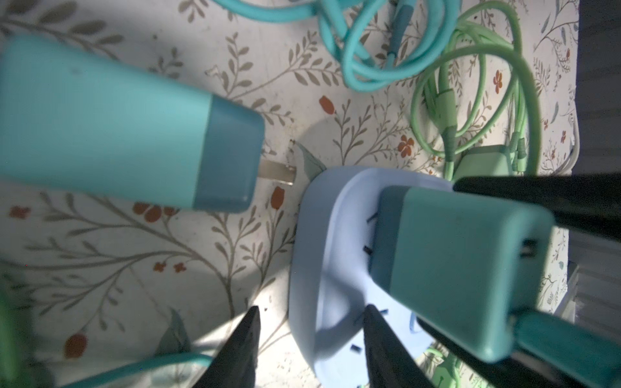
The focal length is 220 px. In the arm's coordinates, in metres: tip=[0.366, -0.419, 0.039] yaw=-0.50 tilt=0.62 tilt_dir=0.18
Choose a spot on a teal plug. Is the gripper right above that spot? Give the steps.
Teal plug: at (453, 275)
Spot straight below the gripper: (308, 319)
Gap right in the image ≈ 0.021 m
Gap up in the image ≈ 0.032 m
Image right, in the arm's axes = (cos(yaw), sin(yaw)) = (cos(-0.50), sin(-0.50)) = (0.878, -0.479)
Image up, in the arm's axes = (-sin(yaw), cos(yaw)) = (0.479, 0.878)
Move = gap right × image right + gap up × image up = 0.021 × (0.878, -0.479) + 0.032 × (0.479, 0.878) = (0.034, 0.018) m
Target = tip + move = (0.366, -0.419) + (0.034, 0.018) = (0.400, -0.401) m
Length of the move = √(0.034² + 0.018²) = 0.038 m
Lined up (within 0.02 m)? 0.038 ≥ 0.02, so no
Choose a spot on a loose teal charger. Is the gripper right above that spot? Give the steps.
Loose teal charger: at (117, 128)
Spot straight below the gripper: (308, 319)
Gap right in the image ≈ -0.055 m
Gap up in the image ≈ 0.067 m
Image right, in the arm's axes = (cos(yaw), sin(yaw)) = (cos(-0.50), sin(-0.50)) = (0.878, -0.479)
Image up, in the arm's axes = (-sin(yaw), cos(yaw)) = (0.479, 0.878)
Move = gap right × image right + gap up × image up = -0.055 × (0.878, -0.479) + 0.067 × (0.479, 0.878) = (-0.016, 0.085) m
Target = tip + move = (0.366, -0.419) + (-0.016, 0.085) = (0.350, -0.334) m
Length of the move = √((-0.016)² + 0.085²) = 0.086 m
Lined up (within 0.02 m)? 0.086 ≥ 0.02, so no
